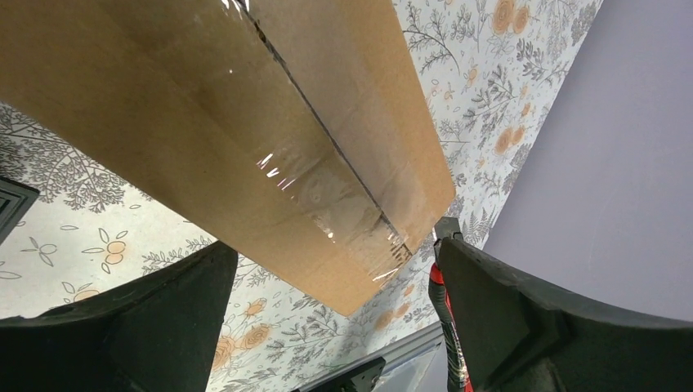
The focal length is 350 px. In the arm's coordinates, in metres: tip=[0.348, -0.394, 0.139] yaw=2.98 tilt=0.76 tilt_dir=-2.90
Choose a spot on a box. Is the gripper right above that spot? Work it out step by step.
Box: pixel (248, 109)
Going straight down, the gripper lands at: (337, 240)
Offset right in the picture ≈ -0.031 m
Offset up in the picture ≈ 0.064 m
Picture right, in the arm's axes = (cos(yaw), sin(yaw)) = (cos(2.98), sin(2.98)) = (-0.987, 0.161)
Picture up, in the arm's axes = (-sin(yaw), cos(yaw)) = (-0.161, -0.987)
Move = offset right × picture right + offset up × picture up = -0.031 × (-0.987, 0.161) + 0.064 × (-0.161, -0.987) = (0.020, -0.068) m
New position = tip + move = (0.348, -0.394) + (0.020, -0.068) = (0.368, -0.462) m
Distance to move = √(0.020² + (-0.068)²) = 0.071 m
Lined up (within 0.02 m)? 0.071 ≥ 0.02, so no
